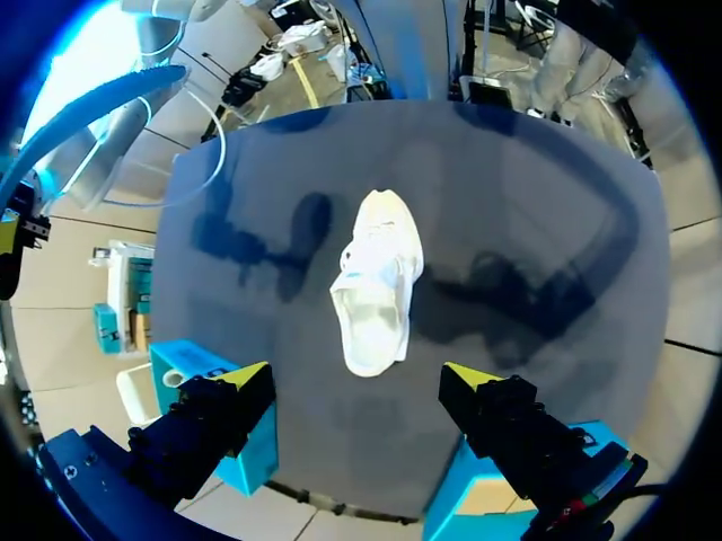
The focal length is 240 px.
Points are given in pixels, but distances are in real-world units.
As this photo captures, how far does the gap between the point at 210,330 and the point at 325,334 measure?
34.7 cm

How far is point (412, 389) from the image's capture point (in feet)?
1.254

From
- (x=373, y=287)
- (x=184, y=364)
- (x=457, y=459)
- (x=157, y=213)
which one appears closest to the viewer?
(x=373, y=287)

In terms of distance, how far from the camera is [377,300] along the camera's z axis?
0.305m

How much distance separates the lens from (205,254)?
0.548m

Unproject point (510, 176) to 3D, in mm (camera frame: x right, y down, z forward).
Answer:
(277, -182, 342)

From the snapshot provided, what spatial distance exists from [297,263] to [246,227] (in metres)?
0.172

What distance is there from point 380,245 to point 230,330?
1.398ft

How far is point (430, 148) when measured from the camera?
0.388 meters

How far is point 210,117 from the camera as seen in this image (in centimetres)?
155.4

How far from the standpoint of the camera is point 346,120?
0.441m

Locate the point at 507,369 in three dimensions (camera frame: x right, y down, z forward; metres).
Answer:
(0.258, 0.161, 0.333)

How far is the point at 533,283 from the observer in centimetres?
32.8

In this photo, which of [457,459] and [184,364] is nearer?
[457,459]

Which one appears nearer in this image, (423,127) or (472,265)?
(472,265)

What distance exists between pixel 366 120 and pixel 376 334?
1.395 feet

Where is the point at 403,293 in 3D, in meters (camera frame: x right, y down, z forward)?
(0.061, 0.023, 0.317)

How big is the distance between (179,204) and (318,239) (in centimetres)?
57.9

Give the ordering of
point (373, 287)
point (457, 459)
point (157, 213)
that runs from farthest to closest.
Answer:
point (157, 213) > point (457, 459) > point (373, 287)

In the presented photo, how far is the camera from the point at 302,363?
447 mm

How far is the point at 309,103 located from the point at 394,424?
1.906 metres

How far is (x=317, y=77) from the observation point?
4.599ft
